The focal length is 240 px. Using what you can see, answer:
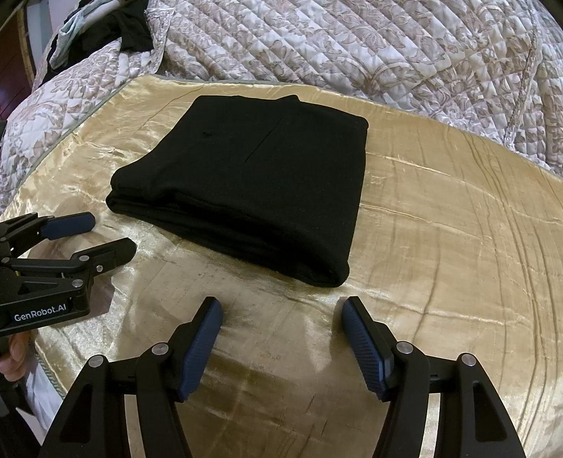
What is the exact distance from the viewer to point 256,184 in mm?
133

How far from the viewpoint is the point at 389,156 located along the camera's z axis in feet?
0.66

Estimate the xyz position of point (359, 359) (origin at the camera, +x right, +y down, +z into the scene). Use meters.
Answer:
(0.032, 0.052, 0.081)

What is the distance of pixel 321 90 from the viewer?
32.7 centimetres

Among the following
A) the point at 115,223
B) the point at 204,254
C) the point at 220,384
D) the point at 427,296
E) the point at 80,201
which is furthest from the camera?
the point at 80,201

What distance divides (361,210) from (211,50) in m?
0.45

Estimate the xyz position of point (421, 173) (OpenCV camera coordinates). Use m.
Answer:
(0.128, -0.053, 0.185)

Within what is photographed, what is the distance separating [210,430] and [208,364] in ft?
0.11

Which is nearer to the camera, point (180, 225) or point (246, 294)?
point (246, 294)

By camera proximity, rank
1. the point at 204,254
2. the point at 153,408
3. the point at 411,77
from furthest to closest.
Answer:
the point at 411,77, the point at 204,254, the point at 153,408

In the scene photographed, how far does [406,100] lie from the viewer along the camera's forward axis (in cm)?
32.2

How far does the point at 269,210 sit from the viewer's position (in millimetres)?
117

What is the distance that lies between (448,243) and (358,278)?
0.253ft

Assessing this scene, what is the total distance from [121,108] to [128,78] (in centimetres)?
10.5

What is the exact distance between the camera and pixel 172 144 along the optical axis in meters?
0.19

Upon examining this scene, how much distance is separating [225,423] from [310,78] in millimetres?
454

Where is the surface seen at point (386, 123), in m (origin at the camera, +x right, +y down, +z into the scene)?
(0.131, -0.134, 0.255)

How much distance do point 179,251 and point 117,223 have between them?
0.08m

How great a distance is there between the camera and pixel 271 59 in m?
0.35

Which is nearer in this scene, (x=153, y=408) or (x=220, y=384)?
(x=153, y=408)

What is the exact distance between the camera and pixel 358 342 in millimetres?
84

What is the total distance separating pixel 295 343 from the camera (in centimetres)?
10.1

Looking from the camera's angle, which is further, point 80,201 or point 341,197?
point 80,201
